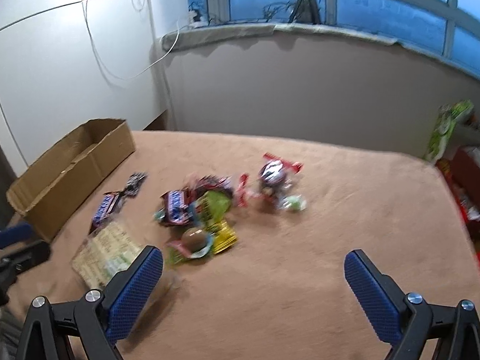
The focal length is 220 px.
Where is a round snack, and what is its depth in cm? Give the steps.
Pixel: (194, 239)
Opposite edges: (186, 230), (203, 247)
Span in the image = √((203 - 186)² + (247 - 230)²) = 24 px
True span ≈ 2.5 cm
Depth = focal length × true span / span in the image = 220 × 2.5 / 24 = 22.9 cm
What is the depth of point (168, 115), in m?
0.886
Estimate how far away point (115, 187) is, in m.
0.310
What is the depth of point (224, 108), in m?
0.815
